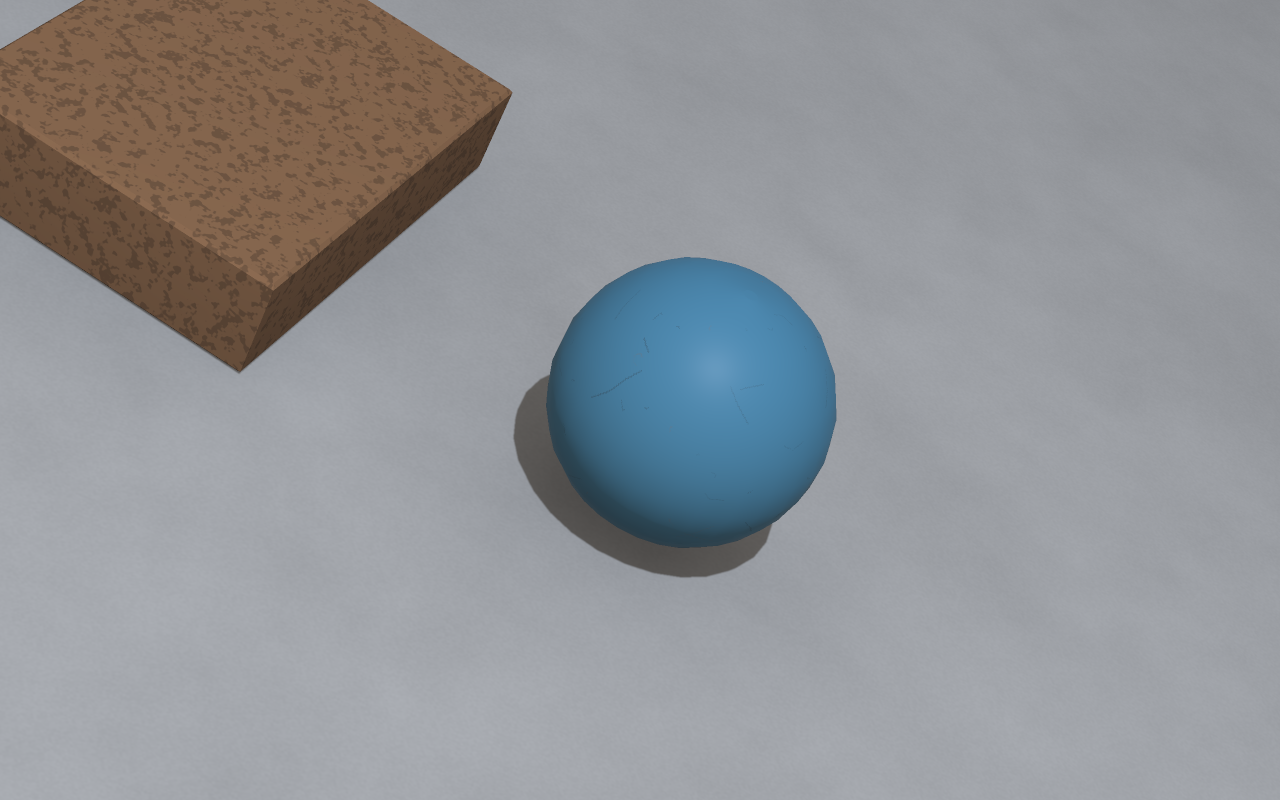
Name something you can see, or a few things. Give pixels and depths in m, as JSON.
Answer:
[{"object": "ball", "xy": [691, 402], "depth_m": 0.493}]

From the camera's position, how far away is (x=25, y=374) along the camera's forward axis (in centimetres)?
49.5

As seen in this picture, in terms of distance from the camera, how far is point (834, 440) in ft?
1.908

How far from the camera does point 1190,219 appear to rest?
722 mm

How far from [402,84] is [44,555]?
0.510ft

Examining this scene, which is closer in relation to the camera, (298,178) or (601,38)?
(298,178)

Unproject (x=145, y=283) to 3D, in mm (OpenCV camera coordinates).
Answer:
(-96, -23, 518)

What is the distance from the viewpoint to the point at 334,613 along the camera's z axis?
0.481 meters

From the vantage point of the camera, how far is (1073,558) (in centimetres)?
58.4

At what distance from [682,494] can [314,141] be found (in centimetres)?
11.3

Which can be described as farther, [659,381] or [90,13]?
[90,13]

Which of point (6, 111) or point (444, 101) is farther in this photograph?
point (444, 101)

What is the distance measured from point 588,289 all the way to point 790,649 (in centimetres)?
10.5

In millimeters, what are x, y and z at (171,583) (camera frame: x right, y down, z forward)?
(-83, 32, 471)

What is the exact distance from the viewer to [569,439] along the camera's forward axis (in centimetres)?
50.8

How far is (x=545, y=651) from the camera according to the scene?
1.627 feet

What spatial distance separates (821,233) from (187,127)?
174 mm

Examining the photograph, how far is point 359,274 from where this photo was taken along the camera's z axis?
558mm
